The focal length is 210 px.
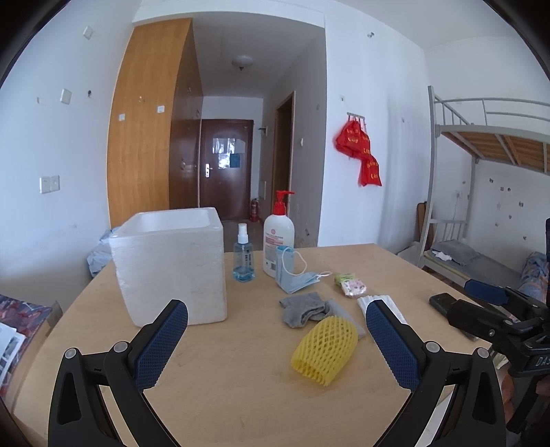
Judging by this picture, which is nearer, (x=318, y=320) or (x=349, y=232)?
(x=318, y=320)

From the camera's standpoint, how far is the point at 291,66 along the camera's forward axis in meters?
2.110

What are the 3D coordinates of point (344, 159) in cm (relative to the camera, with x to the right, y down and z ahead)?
(59.7, -70.3, 169.2)

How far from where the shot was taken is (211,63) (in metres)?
2.035

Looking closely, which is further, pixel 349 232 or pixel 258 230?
pixel 258 230

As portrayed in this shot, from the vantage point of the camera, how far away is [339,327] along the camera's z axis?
0.277 meters

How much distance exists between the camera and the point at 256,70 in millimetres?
2337

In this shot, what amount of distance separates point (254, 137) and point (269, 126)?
67.8 cm

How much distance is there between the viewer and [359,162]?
5.711ft

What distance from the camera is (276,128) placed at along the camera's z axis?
9.363 feet

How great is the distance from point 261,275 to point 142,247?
30.2cm

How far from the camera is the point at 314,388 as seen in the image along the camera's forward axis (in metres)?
0.211

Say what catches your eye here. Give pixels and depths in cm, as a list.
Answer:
- desk [240,395]: 19.7 cm

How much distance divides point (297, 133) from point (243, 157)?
1997 mm

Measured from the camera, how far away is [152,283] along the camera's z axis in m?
0.266

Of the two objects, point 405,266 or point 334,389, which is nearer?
point 334,389

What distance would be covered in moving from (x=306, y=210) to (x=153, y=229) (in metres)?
1.808

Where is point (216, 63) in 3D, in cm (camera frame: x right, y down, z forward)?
(-81.8, -238.6, 204.1)
